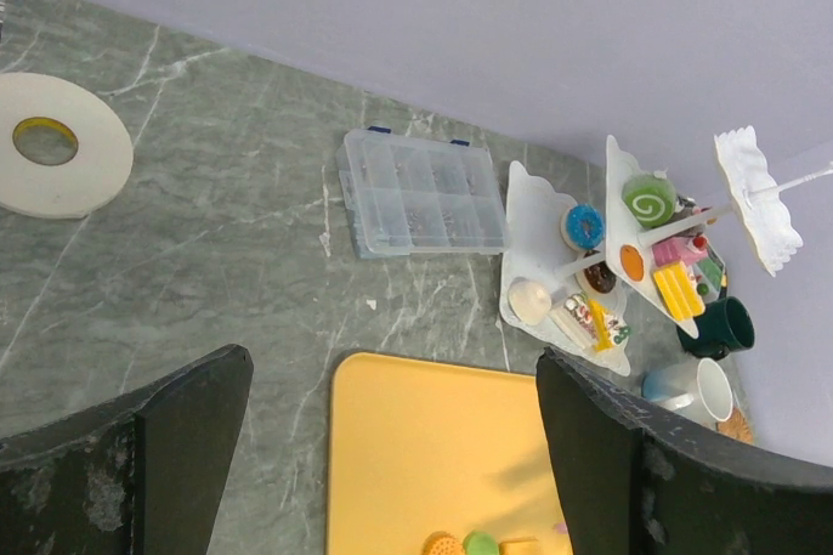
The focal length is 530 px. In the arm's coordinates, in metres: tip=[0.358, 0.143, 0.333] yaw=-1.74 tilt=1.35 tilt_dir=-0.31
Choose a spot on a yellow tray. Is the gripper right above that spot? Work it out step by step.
Yellow tray: at (440, 449)
Going straight down, the gripper lands at: (174, 461)
Error right in the picture ≈ 0.250 m
Error up in the picture ≈ 0.032 m
Picture right, in the arm's axes = (cos(yaw), sin(yaw)) = (cos(-1.74), sin(-1.74)) = (-0.168, -0.986)
Picture up, in the arm's axes = (-sin(yaw), cos(yaw)) = (0.986, -0.168)
Move = error right × picture right + error up × picture up = 0.250 × (-0.168, -0.986) + 0.032 × (0.986, -0.168) = (-0.010, -0.252) m
New position = tip + move = (0.358, 0.143) + (-0.010, -0.252) = (0.348, -0.109) m
Distance to move = √((-0.010)² + (-0.252)²) = 0.252 m
Lined up (within 0.02 m)? 0.252 ≥ 0.02, so no
